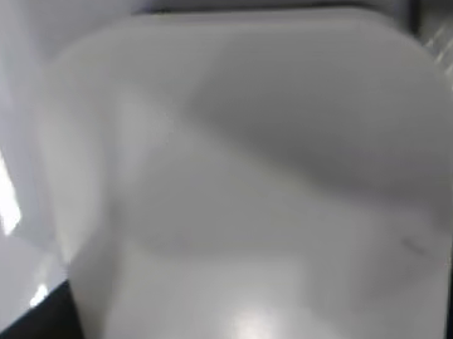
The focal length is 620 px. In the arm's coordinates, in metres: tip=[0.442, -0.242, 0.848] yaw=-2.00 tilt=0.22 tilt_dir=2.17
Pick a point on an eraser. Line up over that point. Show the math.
Eraser: pixel (259, 259)
Going straight down, the gripper lands at: (267, 313)
Offset right in the image ≈ 0.000 m
Offset up in the image ≈ 0.025 m
Image right, in the arm's axes = (cos(yaw), sin(yaw)) = (cos(-2.00), sin(-2.00)) = (-0.416, -0.909)
Image up, in the arm's axes = (-sin(yaw), cos(yaw)) = (0.909, -0.416)
Move = offset right · image right + offset up · image up = 0.000 · (-0.416, -0.909) + 0.025 · (0.909, -0.416) = (0.023, -0.010) m
New position = tip + move = (0.442, -0.242) + (0.023, -0.010) = (0.465, -0.252) m
Length of the move = √(0.023² + (-0.010)²) = 0.025 m
Lined up before moving (within 0.02 m)? 0.025 ≥ 0.02, so no
